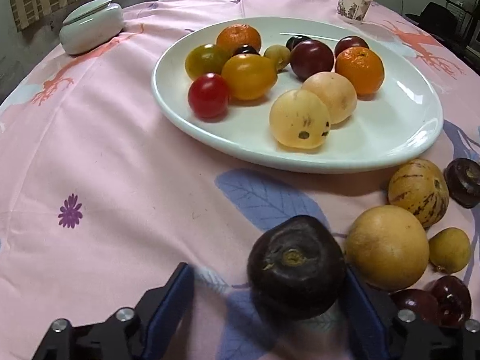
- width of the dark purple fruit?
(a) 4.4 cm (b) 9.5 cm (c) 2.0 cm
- a
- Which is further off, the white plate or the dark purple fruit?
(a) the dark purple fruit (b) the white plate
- b
